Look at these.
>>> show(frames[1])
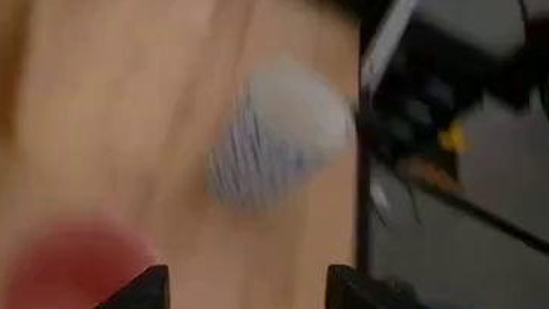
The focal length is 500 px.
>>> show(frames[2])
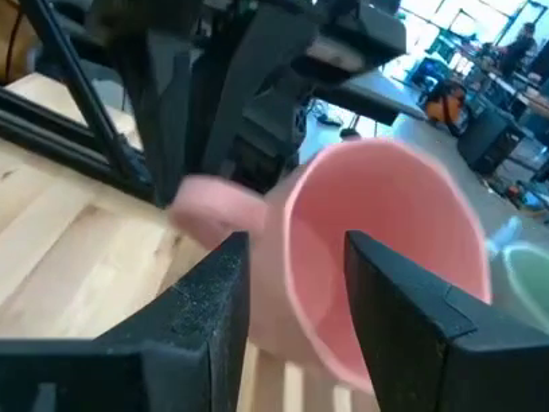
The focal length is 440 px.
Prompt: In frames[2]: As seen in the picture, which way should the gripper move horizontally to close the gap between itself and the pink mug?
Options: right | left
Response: right

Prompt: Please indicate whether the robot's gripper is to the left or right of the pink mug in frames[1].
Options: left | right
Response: right

